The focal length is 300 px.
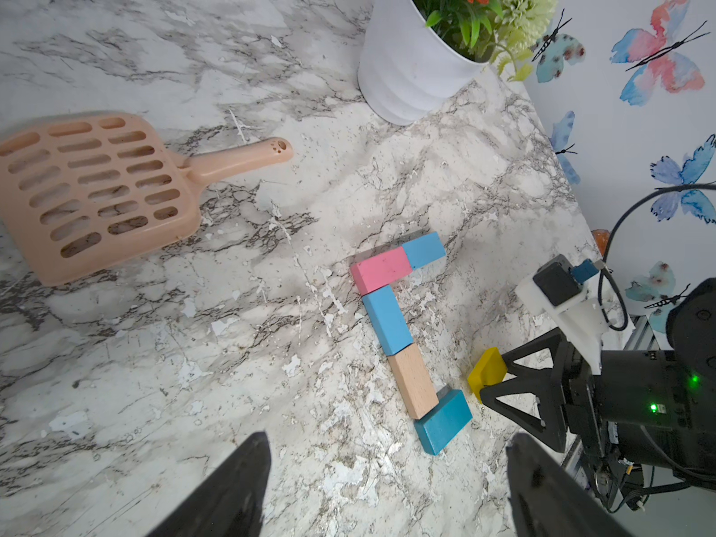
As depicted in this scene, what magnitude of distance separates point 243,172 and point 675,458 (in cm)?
55.5

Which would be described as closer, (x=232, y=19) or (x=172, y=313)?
(x=172, y=313)

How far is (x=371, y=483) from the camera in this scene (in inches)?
9.89

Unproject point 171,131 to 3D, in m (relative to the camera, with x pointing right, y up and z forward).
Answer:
(-0.147, 0.102, 0.258)

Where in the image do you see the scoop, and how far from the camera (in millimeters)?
(84, 185), 204 millimeters

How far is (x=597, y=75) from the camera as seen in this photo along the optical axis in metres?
0.554

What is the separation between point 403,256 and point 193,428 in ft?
0.713

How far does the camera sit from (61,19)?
24.5 centimetres

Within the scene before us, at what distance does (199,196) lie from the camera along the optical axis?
0.254 meters

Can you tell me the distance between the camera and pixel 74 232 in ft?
0.645

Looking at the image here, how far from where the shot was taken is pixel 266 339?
0.808 ft

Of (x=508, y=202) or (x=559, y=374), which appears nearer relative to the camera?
(x=559, y=374)

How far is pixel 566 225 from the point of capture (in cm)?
52.3

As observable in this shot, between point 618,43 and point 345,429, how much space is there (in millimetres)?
763

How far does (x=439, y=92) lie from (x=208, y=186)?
0.803ft

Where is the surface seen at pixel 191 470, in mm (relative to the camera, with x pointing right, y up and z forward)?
(-107, -123, 205)

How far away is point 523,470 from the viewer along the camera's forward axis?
77 mm

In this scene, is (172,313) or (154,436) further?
(172,313)
